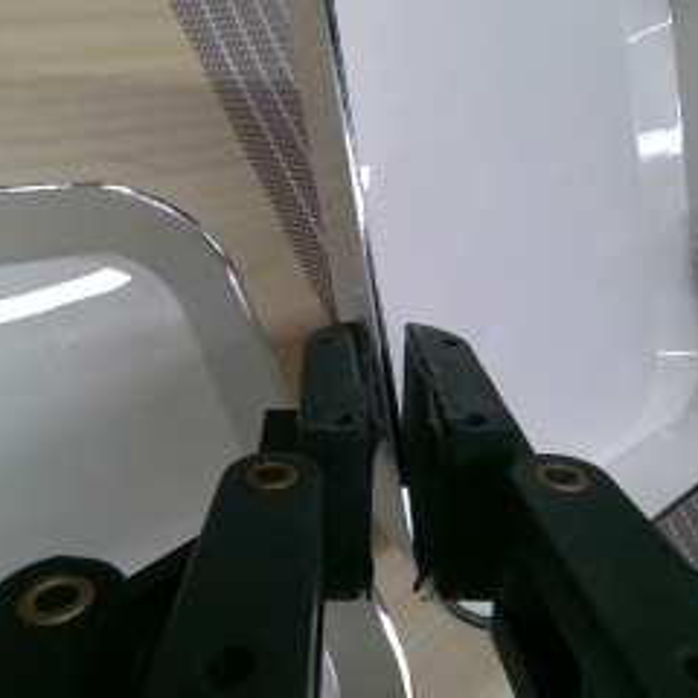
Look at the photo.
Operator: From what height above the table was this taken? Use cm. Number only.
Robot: 15.2
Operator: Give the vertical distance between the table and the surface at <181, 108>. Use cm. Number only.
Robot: 0.0
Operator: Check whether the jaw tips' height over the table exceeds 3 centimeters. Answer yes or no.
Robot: Yes.
